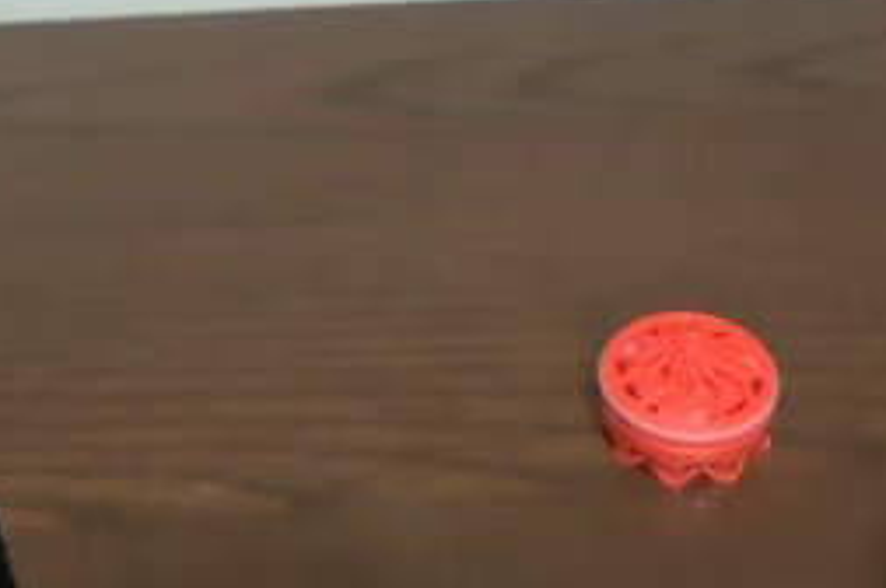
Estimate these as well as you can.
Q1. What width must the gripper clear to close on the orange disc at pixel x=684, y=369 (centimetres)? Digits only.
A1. 5

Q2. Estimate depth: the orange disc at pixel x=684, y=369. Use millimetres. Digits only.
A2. 332

